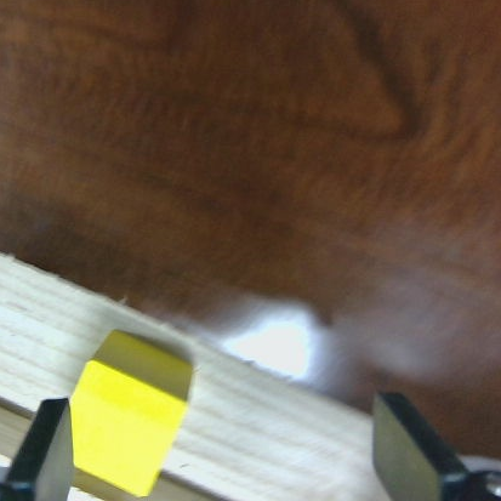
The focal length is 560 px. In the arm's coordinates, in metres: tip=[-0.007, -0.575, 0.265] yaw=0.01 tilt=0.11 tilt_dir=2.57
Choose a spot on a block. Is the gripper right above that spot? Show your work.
Block: pixel (130, 397)
Spot straight below the gripper: (221, 357)
Gap right in the picture: about -0.043 m
Gap up in the picture: about -0.034 m
Picture right, in the arm's axes = (cos(yaw), sin(yaw)) = (cos(0.01), sin(0.01)) = (1.000, 0.010)
Picture up, in the arm's axes = (-sin(yaw), cos(yaw)) = (-0.010, 1.000)
Move = gap right * picture right + gap up * picture up = -0.043 * (1.000, 0.010) + (-0.034) * (-0.010, 1.000) = (-0.043, -0.034) m
Target = tip + move = (-0.007, -0.575) + (-0.043, -0.034) = (-0.050, -0.609) m
Length of the move = sqrt((-0.043)^2 + (-0.034)^2) = 0.055 m
Lined up (within 0.02 m)? 0.055 >= 0.02, so no
